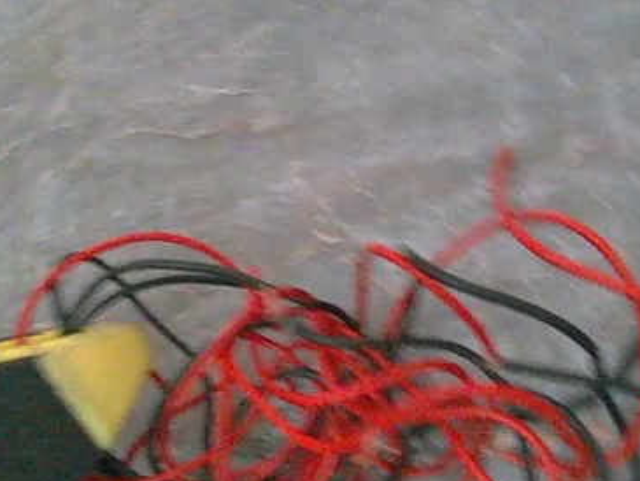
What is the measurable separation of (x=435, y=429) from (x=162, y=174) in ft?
0.623

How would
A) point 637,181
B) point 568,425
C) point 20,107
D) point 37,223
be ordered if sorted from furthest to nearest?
point 20,107 > point 37,223 > point 637,181 > point 568,425

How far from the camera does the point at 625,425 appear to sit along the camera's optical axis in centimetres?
19.5

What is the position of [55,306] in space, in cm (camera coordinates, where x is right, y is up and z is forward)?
(-13.1, -3.3, 35.0)

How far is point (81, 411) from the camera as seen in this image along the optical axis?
0.697ft

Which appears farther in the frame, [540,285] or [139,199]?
[139,199]

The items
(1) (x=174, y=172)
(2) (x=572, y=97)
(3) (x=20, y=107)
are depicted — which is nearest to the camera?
(2) (x=572, y=97)

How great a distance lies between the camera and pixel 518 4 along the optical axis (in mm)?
263

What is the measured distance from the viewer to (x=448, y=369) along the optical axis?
0.217m

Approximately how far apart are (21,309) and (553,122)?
284 mm

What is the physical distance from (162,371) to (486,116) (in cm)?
17.4

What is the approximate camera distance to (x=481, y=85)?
0.854ft

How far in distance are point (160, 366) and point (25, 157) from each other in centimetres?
17.7

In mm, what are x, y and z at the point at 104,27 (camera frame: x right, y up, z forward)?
(-121, 120, 408)

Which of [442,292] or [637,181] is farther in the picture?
[442,292]

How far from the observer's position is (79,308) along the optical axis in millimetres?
329

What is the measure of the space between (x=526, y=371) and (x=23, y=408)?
15.3cm

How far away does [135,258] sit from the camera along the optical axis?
335 millimetres

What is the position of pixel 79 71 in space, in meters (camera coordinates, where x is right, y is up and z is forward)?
(-0.135, 0.095, 0.408)

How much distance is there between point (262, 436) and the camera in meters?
0.262

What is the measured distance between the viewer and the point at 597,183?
0.224 meters

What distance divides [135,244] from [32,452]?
0.476ft
